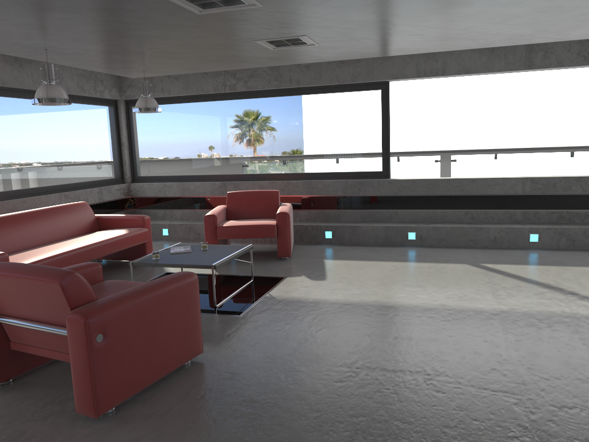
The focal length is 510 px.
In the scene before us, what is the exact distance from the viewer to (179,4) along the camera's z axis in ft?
12.6

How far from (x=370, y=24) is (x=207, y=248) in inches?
115

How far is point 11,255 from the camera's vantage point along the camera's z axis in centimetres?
543

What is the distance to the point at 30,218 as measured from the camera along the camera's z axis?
6.12 metres

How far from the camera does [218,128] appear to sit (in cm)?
881

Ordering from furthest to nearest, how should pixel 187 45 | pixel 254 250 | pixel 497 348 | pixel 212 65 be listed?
pixel 254 250 → pixel 212 65 → pixel 187 45 → pixel 497 348

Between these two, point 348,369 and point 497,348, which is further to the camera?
point 497,348

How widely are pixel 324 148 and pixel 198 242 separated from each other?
102 inches

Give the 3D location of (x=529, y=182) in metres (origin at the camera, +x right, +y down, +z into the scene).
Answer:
(3.38, -0.56, 7.33)

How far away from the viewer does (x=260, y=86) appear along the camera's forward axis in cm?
828

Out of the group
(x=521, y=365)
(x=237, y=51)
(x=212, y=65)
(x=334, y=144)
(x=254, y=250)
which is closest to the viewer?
(x=521, y=365)

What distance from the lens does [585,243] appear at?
22.6 ft

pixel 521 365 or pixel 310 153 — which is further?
pixel 310 153

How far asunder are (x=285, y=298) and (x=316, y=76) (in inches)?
162

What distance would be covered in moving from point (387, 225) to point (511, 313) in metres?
3.22

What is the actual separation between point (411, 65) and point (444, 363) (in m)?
5.21

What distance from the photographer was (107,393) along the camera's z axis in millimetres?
3002

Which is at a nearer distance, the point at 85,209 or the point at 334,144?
the point at 85,209

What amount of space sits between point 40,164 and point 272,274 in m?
3.97

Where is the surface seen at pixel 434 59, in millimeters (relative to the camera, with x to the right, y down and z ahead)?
(2046, -2357, 7451)

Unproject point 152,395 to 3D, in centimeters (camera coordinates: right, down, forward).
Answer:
(-92, 112, 329)

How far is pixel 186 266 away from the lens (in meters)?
5.07

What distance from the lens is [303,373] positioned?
3.52 meters
